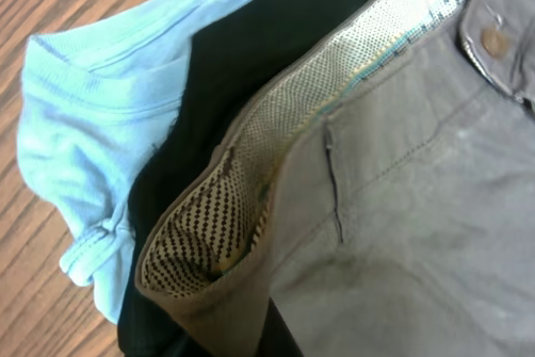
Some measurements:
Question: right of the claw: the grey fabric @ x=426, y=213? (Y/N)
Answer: Y

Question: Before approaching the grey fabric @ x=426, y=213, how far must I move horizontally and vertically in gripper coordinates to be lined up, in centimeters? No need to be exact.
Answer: You'd move 10 centimeters right and 2 centimeters down.

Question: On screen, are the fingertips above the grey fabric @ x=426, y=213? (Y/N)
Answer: N.

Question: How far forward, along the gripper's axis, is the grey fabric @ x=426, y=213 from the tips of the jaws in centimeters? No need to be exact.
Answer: Around 10 centimeters forward.

